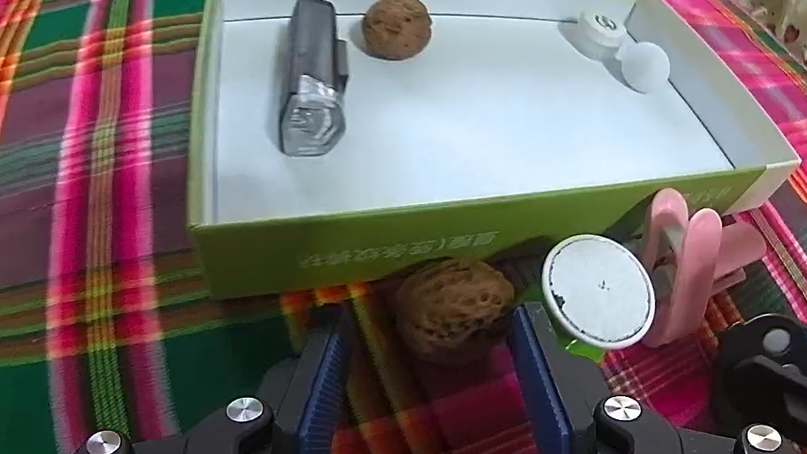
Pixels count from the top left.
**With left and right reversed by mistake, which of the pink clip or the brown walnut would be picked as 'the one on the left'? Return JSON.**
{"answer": "the pink clip"}

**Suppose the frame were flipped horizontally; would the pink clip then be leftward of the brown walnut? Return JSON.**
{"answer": "yes"}

